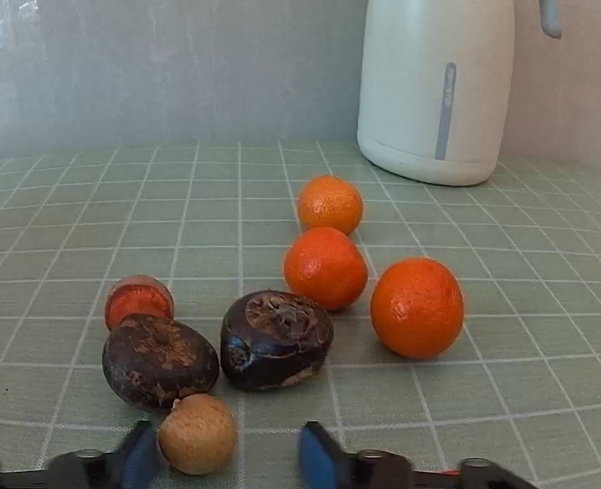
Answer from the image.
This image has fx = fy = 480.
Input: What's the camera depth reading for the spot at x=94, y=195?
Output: ~33.9 centimeters
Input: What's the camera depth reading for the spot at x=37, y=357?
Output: ~18.9 centimeters
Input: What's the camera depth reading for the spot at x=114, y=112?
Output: ~45.9 centimeters
